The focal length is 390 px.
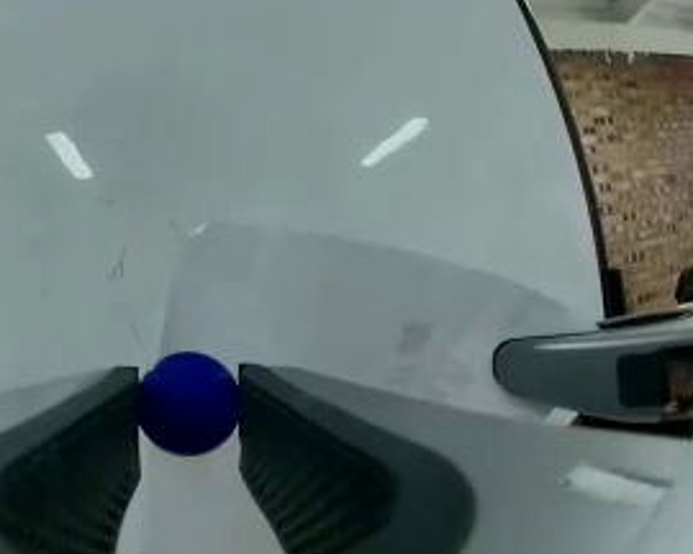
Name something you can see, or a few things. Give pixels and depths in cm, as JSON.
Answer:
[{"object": "paper", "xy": [391, 319], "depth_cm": 46.1}, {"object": "round blue magnet", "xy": [188, 401], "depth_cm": 9.8}]

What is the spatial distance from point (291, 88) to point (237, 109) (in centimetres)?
7.6

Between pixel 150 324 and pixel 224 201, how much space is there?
0.17 m

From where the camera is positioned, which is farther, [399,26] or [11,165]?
[399,26]

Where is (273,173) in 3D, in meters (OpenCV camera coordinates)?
(-0.081, -0.120, 0.440)

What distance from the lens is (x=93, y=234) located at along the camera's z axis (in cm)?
38.0

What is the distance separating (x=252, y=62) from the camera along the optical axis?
0.44 meters

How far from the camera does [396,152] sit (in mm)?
483

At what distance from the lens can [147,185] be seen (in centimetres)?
39.9

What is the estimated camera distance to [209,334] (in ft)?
1.33

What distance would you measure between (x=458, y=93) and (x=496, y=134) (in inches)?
2.93

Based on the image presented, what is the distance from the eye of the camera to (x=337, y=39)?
47.5cm

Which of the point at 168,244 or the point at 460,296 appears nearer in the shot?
the point at 168,244

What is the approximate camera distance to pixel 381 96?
484 millimetres

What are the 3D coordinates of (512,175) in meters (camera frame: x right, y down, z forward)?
(0.222, -0.122, 0.523)

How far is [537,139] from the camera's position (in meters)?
0.54

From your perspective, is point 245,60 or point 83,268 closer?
point 83,268

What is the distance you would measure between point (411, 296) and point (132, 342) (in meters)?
0.32
